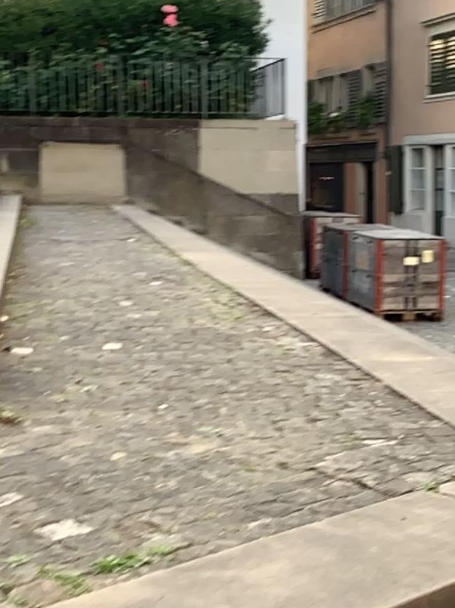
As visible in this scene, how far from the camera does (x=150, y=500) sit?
7.61 feet

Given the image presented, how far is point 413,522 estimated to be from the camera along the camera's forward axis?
83.2 inches

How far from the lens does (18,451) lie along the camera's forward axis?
265cm

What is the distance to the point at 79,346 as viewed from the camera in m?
3.84

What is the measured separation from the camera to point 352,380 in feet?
11.1

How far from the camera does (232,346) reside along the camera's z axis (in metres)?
3.89

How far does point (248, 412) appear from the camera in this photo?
299 centimetres
